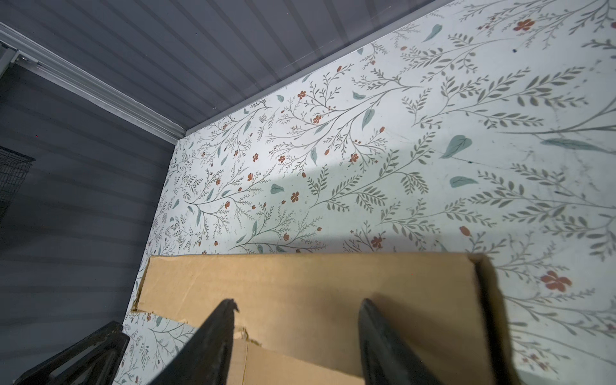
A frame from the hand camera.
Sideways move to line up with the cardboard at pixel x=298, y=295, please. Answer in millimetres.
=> 2 millimetres to the right
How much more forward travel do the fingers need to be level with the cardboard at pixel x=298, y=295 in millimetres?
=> 15 millimetres
